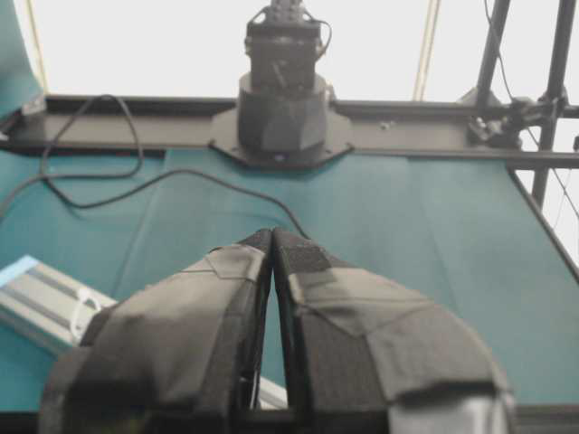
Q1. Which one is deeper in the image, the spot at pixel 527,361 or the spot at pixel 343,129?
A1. The spot at pixel 343,129.

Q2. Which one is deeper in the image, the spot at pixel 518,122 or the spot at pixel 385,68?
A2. The spot at pixel 385,68.

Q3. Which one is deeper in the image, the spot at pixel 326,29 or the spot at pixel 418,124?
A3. The spot at pixel 418,124.

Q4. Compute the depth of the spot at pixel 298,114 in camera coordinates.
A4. 73.8 centimetres.

